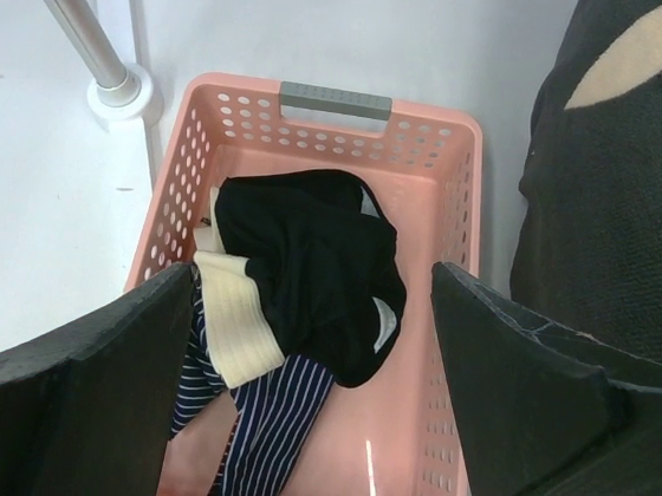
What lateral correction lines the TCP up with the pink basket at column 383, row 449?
4.8 cm right
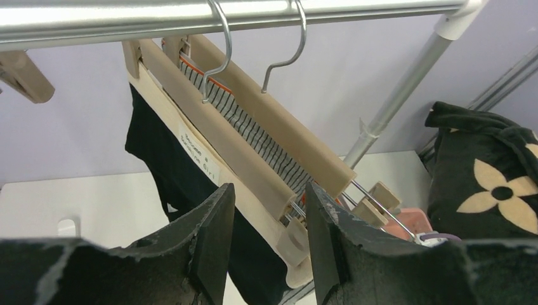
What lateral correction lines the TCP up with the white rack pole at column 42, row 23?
9.4 cm left
